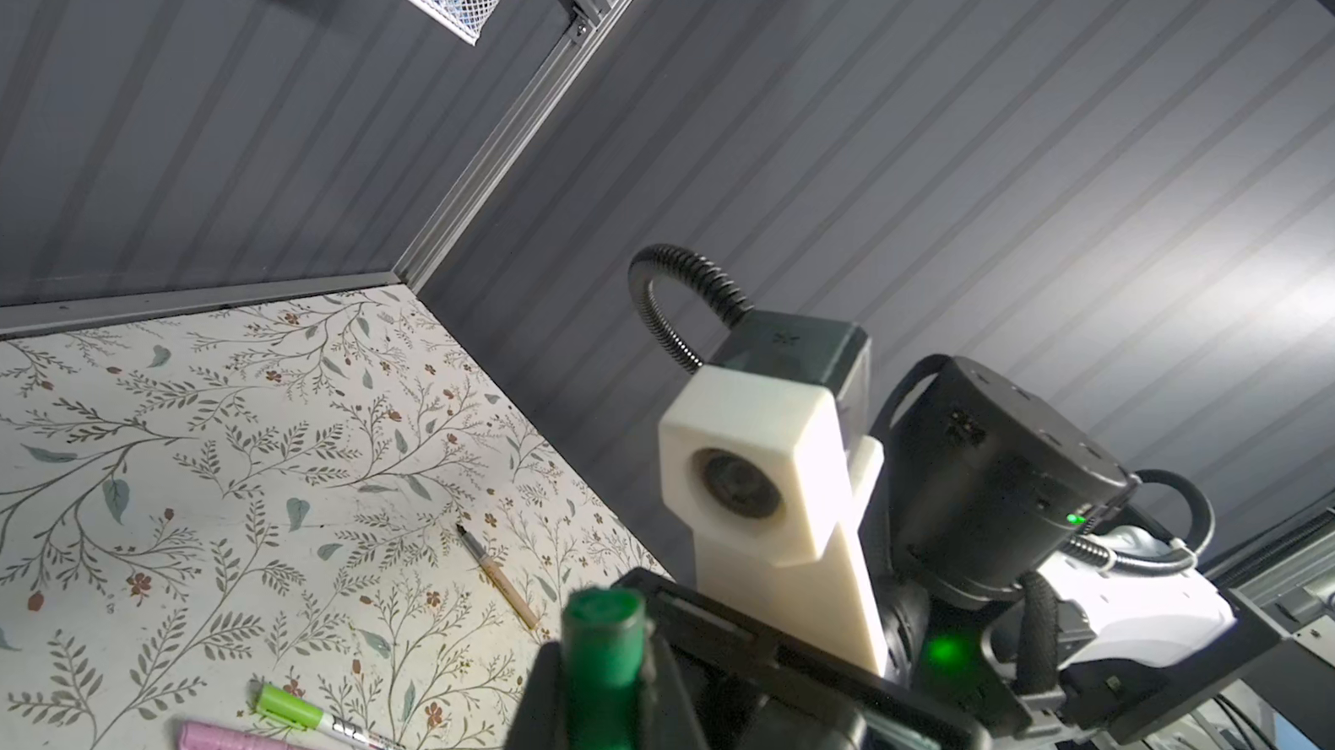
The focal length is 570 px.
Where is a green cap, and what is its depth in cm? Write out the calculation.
Pixel: (279, 704)
Endpoints: (258, 695), (318, 723)
Size in the image = √((318 − 258)² + (723 − 695)²) = 66 px
Physical size ≈ 4.0 cm
Depth = focal length × physical size / size in the image = 570 × 4.0 / 66 = 34.5 cm
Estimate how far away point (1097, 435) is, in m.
0.693
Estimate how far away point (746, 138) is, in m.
0.742
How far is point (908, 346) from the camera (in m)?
0.732
